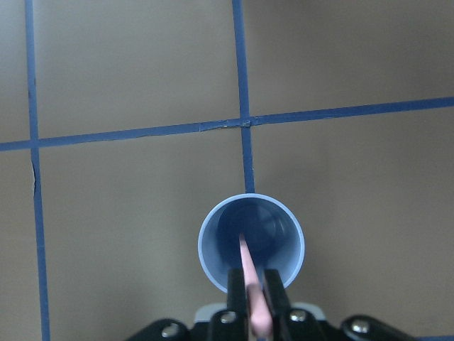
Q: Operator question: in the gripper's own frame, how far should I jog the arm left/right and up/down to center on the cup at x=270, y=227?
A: right 31 millimetres, down 22 millimetres
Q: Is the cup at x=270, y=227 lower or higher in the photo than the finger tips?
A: higher
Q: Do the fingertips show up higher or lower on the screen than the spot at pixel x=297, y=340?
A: higher
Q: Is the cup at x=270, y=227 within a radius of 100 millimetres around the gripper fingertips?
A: nope
